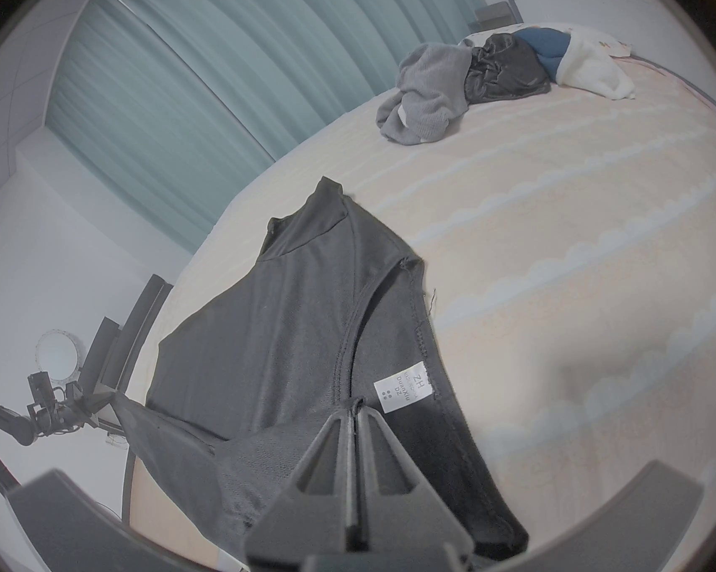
which one is more distant the surface at (347,268) or the surface at (312,113)
A. the surface at (312,113) B. the surface at (347,268)
Answer: A. the surface at (312,113)
From this vantage point, how far off is the surface at (163,405)?
A. 25.3 centimetres B. 114.9 centimetres C. 53.9 centimetres
Answer: A. 25.3 centimetres
The surface at (262,292) vs the surface at (217,126): is the first one farther from the camera?
A. Yes B. No
Answer: B. No
Judging from the image, how far is the surface at (347,268) from the surface at (254,299)?
A. 14.6 centimetres B. 36.5 centimetres C. 23.1 centimetres D. 57.8 centimetres
Answer: A. 14.6 centimetres
Check whether the distance from the camera to the surface at (378,178) exceeds 10 centimetres.
A. No B. Yes
Answer: B. Yes
The surface at (254,299) — depth?
A. 26.5 centimetres B. 12.4 centimetres
Answer: A. 26.5 centimetres
